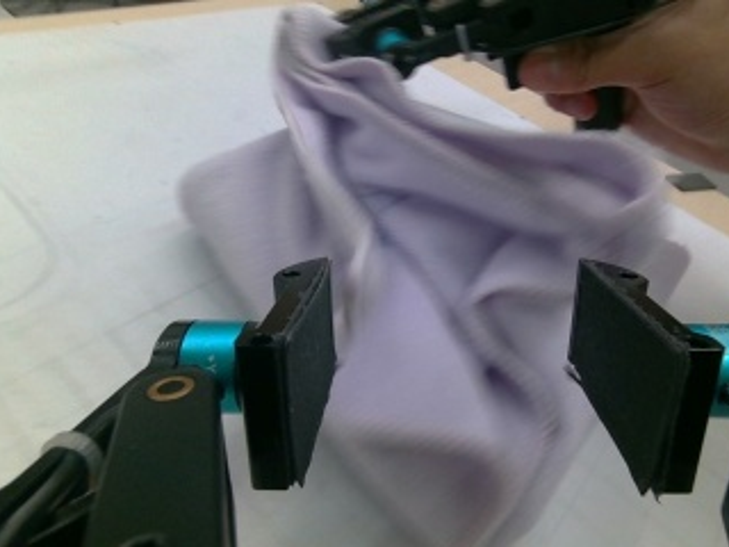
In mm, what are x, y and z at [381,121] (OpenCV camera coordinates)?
(7, -57, 187)

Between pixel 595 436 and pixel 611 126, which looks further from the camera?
pixel 611 126

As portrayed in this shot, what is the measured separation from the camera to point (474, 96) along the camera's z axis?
0.41 metres

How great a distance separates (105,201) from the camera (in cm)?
24.8

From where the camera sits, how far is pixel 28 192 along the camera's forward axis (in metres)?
0.24

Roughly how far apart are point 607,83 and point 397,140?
98 mm

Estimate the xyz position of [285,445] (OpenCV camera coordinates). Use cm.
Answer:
(-1.2, 2.6, 7.6)

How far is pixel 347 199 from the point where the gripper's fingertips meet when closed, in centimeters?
8.9

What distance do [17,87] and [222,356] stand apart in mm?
312

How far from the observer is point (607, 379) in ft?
0.28

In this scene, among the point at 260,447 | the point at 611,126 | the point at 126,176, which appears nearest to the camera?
the point at 260,447

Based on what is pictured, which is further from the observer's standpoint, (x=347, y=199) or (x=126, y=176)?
(x=126, y=176)

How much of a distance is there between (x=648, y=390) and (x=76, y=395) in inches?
7.08

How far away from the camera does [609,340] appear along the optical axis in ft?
0.28

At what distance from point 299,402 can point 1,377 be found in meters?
0.15

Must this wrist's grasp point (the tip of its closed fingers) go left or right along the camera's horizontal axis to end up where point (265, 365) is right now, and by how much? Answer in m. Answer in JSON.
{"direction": "left", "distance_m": 0.034}

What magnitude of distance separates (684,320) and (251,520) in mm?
235

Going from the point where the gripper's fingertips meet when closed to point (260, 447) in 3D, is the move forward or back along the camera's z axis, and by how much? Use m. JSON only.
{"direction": "back", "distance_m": 0.036}

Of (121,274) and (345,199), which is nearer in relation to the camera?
(345,199)

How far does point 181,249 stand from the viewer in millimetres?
234

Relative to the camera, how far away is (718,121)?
19.9cm

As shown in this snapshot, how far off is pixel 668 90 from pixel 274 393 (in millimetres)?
208

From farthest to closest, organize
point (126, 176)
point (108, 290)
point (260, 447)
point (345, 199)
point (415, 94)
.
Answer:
point (415, 94), point (126, 176), point (108, 290), point (345, 199), point (260, 447)

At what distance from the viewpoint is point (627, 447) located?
0.08m

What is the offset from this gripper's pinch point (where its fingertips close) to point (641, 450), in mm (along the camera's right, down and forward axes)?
(24, 20, -38)

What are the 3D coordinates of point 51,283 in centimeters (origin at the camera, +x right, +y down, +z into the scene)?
(-12.6, 0.4, 21.0)

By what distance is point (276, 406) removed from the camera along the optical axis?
7.5 centimetres
